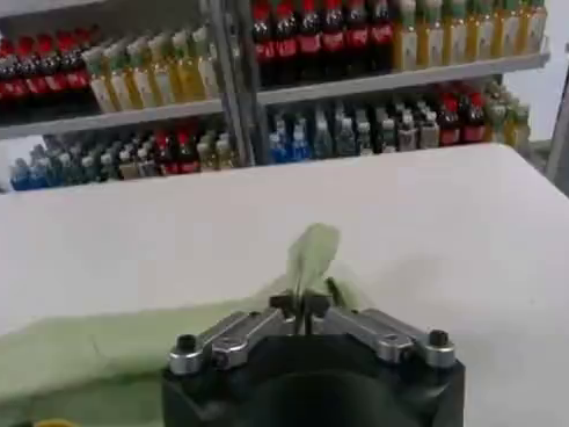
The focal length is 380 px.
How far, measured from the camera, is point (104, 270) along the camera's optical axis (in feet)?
1.334

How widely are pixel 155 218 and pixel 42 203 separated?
0.713 feet

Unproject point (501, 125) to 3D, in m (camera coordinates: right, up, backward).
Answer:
(0.710, 0.286, -1.227)

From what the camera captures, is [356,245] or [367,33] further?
[367,33]

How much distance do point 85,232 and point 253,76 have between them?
84.2 centimetres

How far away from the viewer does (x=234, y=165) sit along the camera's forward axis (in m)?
1.303

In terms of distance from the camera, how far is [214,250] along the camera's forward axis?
41.2 centimetres

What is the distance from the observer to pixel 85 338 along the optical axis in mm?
308

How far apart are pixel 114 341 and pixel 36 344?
7.0 centimetres

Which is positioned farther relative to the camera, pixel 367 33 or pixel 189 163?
pixel 189 163

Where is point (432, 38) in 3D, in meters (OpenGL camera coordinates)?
(0.441, 0.517, -1.118)

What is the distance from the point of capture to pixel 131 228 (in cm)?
47.4

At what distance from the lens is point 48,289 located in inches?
15.53

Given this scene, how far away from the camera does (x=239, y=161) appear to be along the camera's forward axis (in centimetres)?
123.5

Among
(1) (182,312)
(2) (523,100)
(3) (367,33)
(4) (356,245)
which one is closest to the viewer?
(1) (182,312)

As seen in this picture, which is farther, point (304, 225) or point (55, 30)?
point (55, 30)

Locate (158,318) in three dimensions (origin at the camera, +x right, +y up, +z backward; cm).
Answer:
(-10.6, -8.8, -31.8)

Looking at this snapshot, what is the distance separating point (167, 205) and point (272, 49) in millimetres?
814

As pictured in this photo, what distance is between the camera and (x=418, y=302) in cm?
30.9

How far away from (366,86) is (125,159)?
85.2 cm

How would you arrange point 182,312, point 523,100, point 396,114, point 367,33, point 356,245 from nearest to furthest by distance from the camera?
1. point 182,312
2. point 356,245
3. point 367,33
4. point 396,114
5. point 523,100

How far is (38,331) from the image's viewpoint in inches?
12.68

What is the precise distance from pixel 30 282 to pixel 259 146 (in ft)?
3.016
